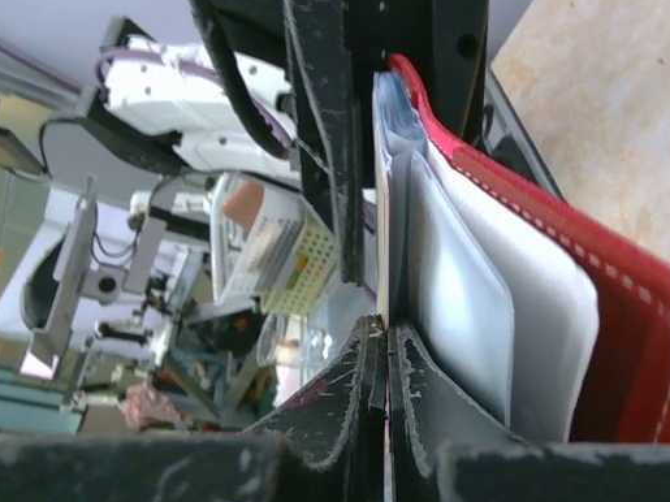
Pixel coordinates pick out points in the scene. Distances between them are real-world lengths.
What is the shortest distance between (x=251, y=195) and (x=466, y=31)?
0.77 m

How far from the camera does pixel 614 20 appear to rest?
48.7cm

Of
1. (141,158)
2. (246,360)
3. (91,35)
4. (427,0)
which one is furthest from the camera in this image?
(246,360)

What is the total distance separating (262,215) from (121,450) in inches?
35.77

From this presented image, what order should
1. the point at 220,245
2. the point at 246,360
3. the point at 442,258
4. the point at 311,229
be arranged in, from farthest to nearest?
the point at 246,360
the point at 220,245
the point at 311,229
the point at 442,258

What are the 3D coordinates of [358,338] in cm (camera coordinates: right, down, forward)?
(0.5, 1.9, 12.0)

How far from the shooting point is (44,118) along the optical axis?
31.46 inches

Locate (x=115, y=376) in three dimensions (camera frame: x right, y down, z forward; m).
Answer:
(-1.230, 0.711, 3.341)

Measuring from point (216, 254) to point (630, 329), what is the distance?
1.06m

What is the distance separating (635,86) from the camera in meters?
0.44

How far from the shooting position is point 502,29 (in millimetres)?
715

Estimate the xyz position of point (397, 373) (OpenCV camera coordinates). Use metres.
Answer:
(0.011, 0.022, 0.101)

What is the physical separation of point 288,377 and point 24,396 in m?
4.24

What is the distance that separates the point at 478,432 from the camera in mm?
74

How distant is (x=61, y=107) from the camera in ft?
2.59

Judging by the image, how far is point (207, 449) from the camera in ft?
0.11

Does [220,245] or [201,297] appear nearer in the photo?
[220,245]

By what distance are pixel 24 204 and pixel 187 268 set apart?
1.40 metres

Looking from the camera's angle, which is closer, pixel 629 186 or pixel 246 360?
pixel 629 186

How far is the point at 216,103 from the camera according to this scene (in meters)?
0.41

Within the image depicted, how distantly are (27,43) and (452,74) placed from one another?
71.1 centimetres

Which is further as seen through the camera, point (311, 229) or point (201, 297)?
point (201, 297)

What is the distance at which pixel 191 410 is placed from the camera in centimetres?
367.3
